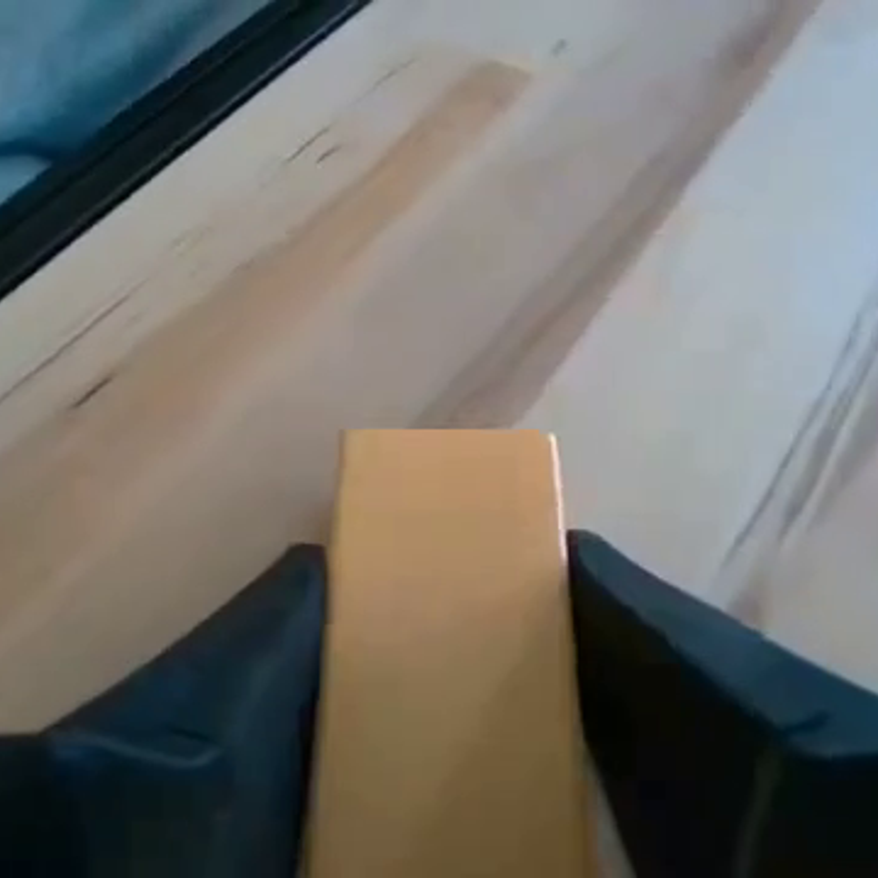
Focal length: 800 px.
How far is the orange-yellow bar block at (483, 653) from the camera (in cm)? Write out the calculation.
Actual size ≈ 2.9 cm
Edges: (325, 653), (574, 653)
Apparent size = 574 − 325 = 249 px
Distance from the camera = focal length × actual size / apparent size = 800 × 2.9 / 249 = 9.3 cm
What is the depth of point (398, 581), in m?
0.10
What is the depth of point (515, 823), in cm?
8.2
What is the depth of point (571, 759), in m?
0.09
